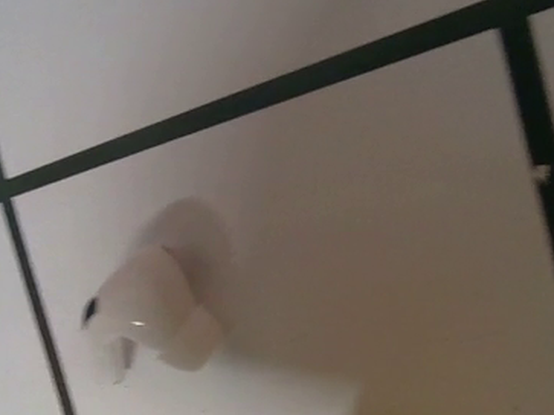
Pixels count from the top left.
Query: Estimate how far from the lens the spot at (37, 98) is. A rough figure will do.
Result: 5 in.
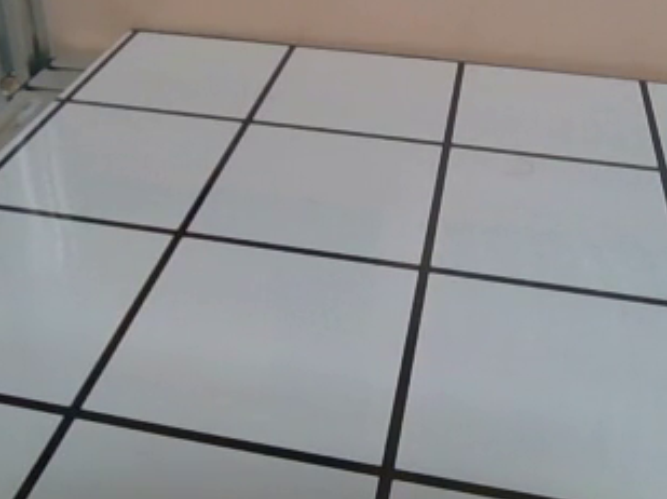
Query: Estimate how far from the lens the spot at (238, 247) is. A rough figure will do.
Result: 13 in.
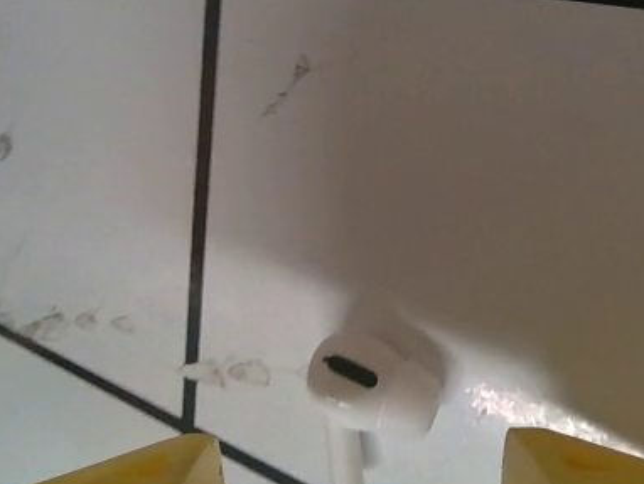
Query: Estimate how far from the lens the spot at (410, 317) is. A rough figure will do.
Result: 4 in.
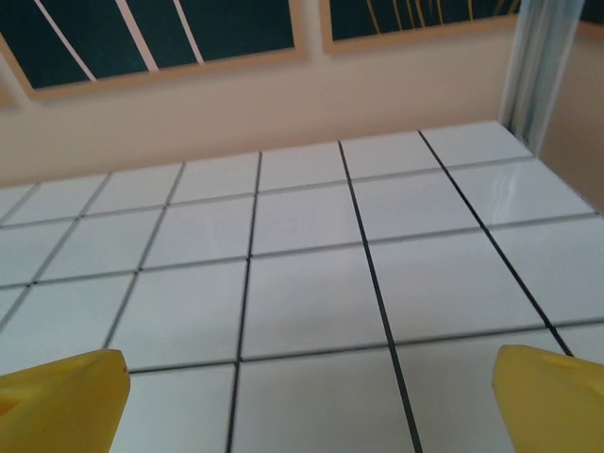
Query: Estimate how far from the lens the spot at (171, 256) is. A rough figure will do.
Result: 13 in.
